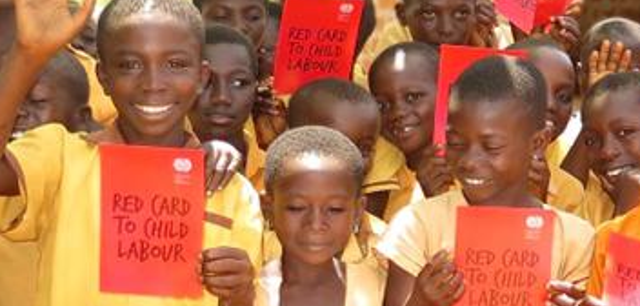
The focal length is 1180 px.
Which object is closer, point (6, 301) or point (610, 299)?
point (610, 299)

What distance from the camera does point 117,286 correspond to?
261 cm

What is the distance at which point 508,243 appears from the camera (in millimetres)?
2697

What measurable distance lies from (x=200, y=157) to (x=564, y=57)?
1.86 meters

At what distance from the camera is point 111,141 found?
2.78 metres

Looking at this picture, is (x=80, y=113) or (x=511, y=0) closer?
(x=80, y=113)

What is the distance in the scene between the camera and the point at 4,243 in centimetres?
318

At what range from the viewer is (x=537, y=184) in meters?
3.36

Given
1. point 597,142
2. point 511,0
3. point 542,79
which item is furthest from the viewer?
point 511,0

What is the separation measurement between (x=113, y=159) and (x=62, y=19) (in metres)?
0.32

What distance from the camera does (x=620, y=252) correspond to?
2684mm

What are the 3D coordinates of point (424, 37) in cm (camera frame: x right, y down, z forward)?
(40, -44, 455)

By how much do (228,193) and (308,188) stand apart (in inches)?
7.5

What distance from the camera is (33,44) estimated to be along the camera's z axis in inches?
98.5

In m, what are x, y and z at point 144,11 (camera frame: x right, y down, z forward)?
(-0.41, -0.33, 2.76)

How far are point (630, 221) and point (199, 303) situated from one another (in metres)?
1.08

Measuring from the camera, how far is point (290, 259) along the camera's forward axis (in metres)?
2.86

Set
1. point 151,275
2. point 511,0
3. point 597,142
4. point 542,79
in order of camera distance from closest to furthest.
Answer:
1. point 151,275
2. point 542,79
3. point 597,142
4. point 511,0

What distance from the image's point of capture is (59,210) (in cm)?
274

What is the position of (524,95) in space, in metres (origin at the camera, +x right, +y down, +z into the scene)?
(0.50, -0.14, 2.91)

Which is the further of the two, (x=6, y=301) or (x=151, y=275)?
(x=6, y=301)

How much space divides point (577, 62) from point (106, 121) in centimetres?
247

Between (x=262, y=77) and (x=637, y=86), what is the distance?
4.97 ft
